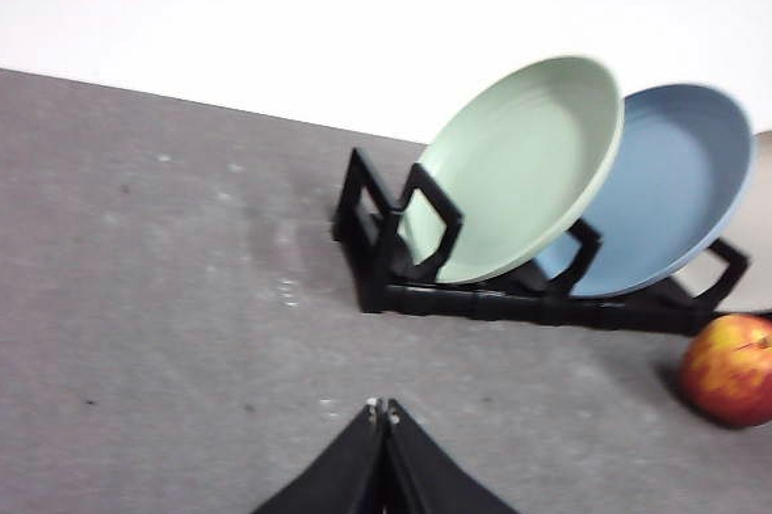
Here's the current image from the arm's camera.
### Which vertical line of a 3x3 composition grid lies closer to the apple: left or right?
right

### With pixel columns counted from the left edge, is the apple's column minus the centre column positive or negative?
positive

